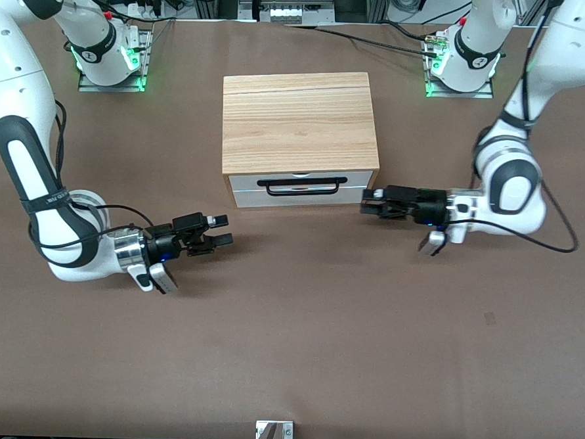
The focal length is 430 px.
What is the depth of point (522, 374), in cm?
100.6
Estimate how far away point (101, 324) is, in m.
1.045
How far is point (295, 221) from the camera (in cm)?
113.0
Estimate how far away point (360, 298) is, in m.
1.064
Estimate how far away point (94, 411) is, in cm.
97.9
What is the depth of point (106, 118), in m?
1.237
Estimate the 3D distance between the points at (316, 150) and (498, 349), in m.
0.641
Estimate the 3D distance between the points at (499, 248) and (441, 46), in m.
0.618
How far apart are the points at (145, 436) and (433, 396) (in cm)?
66.5
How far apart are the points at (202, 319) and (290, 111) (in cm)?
53.8
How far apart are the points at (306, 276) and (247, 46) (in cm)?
72.9
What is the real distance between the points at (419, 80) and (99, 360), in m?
1.162
